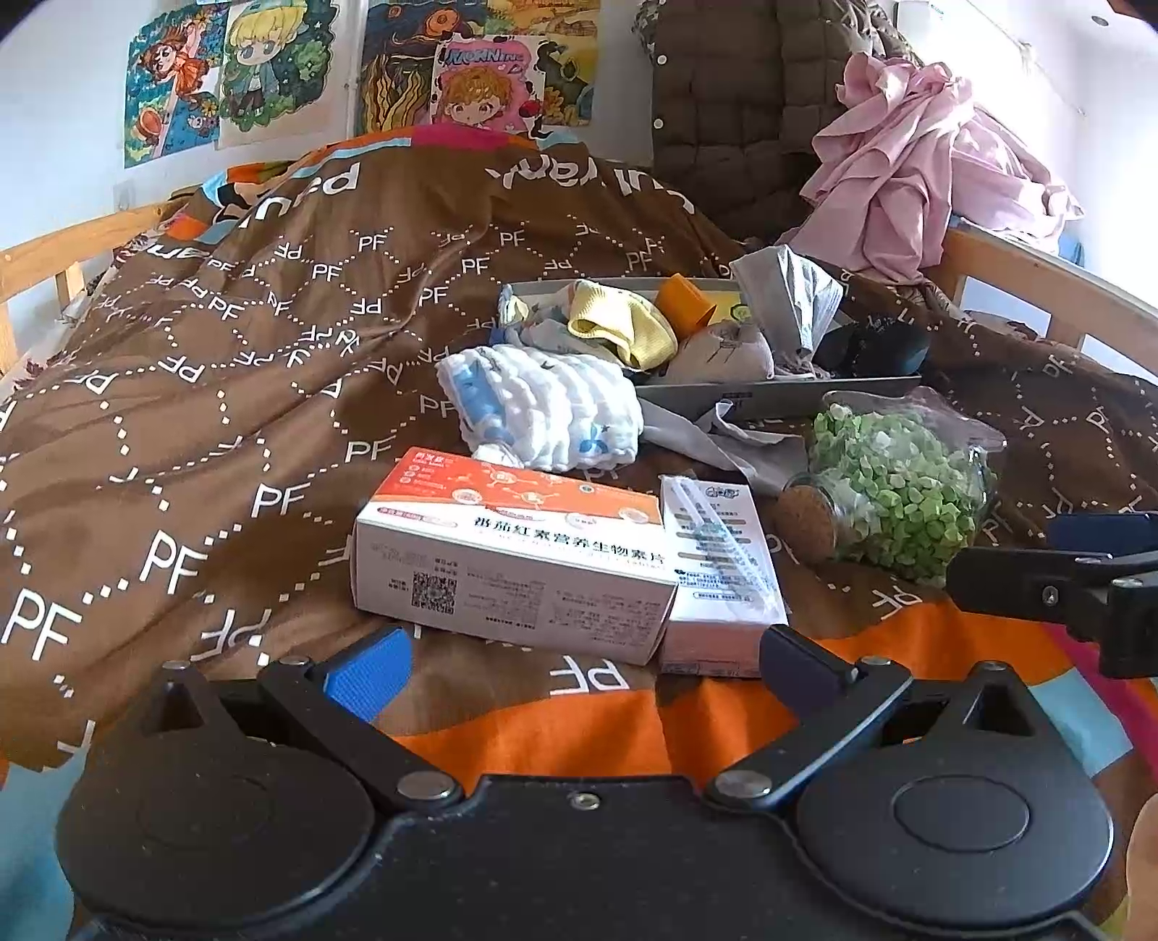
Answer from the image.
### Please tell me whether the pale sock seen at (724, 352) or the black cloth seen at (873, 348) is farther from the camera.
the black cloth

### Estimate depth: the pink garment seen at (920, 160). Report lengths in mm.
about 502 mm

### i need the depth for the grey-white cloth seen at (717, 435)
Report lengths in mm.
about 348 mm

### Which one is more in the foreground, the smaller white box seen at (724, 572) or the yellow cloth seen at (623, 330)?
the smaller white box

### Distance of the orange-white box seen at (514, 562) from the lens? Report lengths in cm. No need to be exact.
about 20 cm

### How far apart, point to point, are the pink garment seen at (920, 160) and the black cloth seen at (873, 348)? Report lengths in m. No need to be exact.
about 0.35 m

